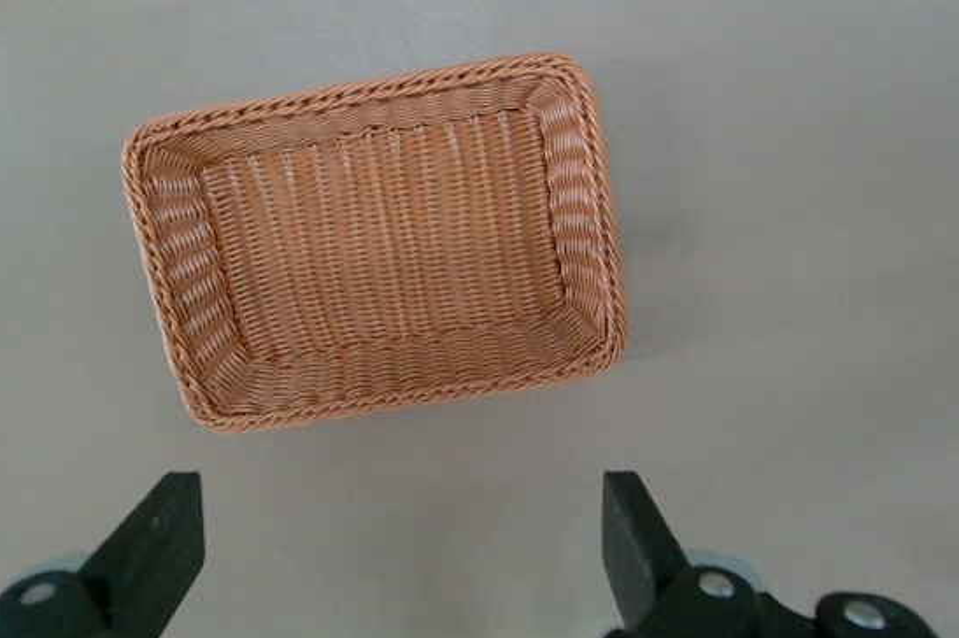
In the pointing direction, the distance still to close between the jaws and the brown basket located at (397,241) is 39 centimeters.
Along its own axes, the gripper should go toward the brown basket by 3 centimeters to the left and 2 centimeters up.
